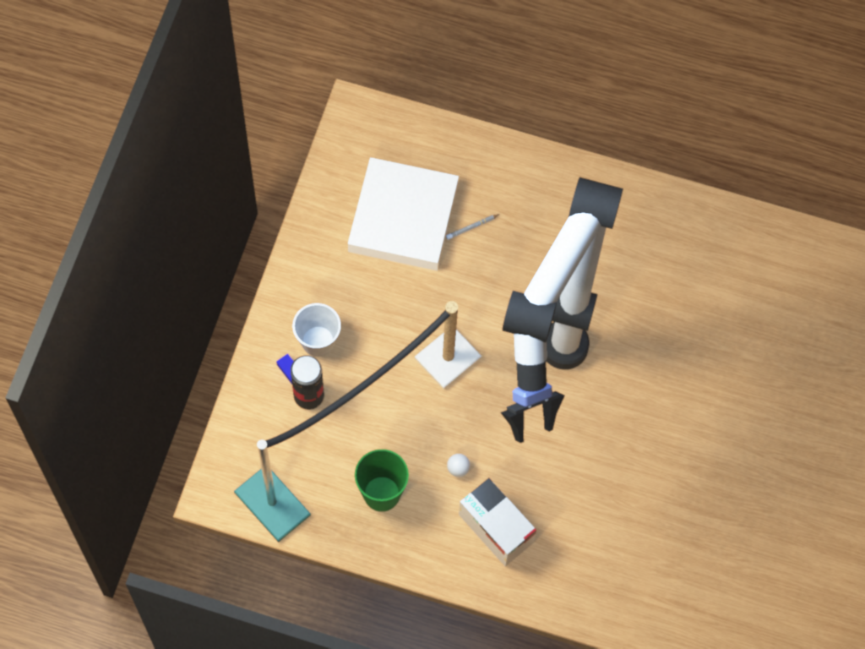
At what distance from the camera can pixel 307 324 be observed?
3.748 meters

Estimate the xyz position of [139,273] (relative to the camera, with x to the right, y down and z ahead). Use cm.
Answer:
(-51.3, -9.0, 377.6)

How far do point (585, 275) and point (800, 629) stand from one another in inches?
27.96

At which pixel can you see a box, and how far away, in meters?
[403,214], 3.813 meters

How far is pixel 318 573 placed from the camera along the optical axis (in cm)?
438.9

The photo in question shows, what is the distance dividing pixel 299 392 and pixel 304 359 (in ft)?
0.215

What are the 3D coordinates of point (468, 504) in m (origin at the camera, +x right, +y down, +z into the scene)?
(0.060, 0.298, 3.576)

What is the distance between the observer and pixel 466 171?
3888mm

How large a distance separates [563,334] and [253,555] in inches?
41.76

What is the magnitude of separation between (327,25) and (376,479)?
1.518 meters

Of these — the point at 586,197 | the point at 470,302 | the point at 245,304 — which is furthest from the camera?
the point at 245,304

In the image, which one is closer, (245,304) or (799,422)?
(799,422)

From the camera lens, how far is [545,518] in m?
3.652

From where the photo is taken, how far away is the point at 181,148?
12.488ft

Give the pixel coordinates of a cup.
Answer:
(381, 478)

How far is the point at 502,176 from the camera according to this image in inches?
152.96

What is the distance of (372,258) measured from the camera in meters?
3.822

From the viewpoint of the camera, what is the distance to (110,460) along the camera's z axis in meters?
3.976

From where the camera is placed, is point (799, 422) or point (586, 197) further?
point (799, 422)
